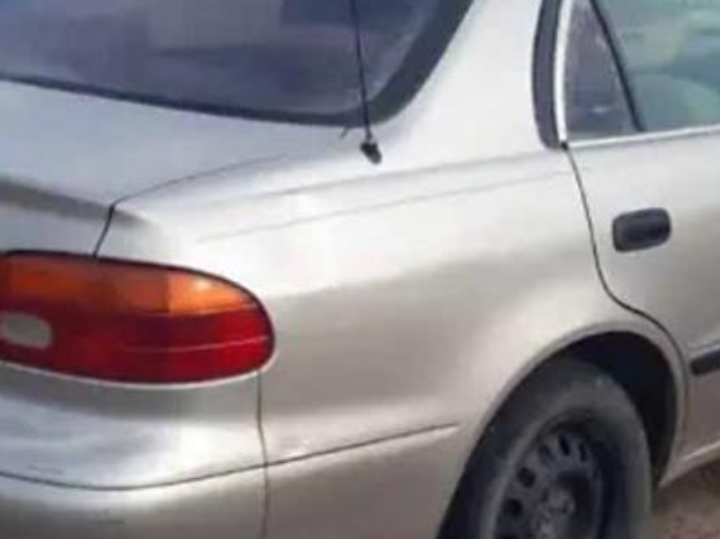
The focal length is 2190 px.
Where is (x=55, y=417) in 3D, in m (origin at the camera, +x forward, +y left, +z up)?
(3.55, 0.49, -0.24)

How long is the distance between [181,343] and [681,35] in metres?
1.59

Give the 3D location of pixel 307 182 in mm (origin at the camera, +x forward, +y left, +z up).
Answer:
(3714, 89, 147)

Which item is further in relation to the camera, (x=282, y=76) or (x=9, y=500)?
(x=282, y=76)

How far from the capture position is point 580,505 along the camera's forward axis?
432 cm

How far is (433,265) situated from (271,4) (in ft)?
2.74

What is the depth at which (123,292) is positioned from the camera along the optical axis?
3.51 meters

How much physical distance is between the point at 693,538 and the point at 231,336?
6.07 ft

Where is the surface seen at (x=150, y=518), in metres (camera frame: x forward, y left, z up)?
(3.47, 0.33, -0.39)

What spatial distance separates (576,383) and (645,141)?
1.72ft

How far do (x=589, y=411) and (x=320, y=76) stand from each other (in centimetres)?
82

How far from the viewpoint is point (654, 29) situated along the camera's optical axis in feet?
14.9

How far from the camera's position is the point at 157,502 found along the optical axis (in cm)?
347

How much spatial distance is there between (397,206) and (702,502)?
5.90 ft

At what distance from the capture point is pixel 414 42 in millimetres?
4116

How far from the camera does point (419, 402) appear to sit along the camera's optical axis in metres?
3.79

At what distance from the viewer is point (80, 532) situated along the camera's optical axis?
3458 mm

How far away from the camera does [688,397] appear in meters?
4.45

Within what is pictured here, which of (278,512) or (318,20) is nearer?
(278,512)

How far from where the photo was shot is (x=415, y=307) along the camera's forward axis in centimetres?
376
